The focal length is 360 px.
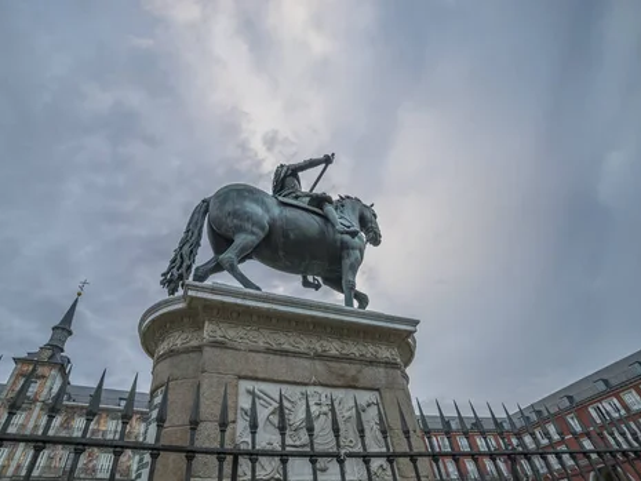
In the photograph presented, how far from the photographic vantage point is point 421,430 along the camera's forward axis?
3.98 meters

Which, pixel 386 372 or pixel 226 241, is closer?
pixel 386 372

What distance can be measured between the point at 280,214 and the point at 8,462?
36.4 metres

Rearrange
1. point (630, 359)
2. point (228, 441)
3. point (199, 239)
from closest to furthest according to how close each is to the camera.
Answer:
1. point (228, 441)
2. point (199, 239)
3. point (630, 359)

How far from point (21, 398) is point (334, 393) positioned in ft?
8.77

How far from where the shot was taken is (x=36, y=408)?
31557 mm

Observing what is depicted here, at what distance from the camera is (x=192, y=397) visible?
320 centimetres

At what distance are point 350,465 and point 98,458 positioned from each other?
36996 millimetres

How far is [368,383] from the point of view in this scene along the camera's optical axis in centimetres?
395

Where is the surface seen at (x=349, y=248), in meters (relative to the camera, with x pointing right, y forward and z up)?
(0.40, 5.20, -0.13)

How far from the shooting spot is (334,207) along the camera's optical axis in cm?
575

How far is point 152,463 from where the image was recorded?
2.13 m

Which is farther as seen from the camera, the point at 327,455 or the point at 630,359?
the point at 630,359

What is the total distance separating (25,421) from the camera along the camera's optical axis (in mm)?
30448

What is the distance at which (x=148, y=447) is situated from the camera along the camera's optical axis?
211 cm

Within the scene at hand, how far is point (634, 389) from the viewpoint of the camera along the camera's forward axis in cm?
3770

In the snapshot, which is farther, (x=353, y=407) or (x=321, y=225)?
(x=321, y=225)

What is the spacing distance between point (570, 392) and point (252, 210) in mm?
56964

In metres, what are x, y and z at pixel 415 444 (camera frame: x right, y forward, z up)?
(0.94, 3.65, -2.05)

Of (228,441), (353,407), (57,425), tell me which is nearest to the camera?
(228,441)

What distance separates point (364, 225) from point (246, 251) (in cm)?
258

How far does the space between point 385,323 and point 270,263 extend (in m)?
1.81

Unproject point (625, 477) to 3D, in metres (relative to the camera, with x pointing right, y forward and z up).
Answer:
(2.82, 3.56, -2.22)
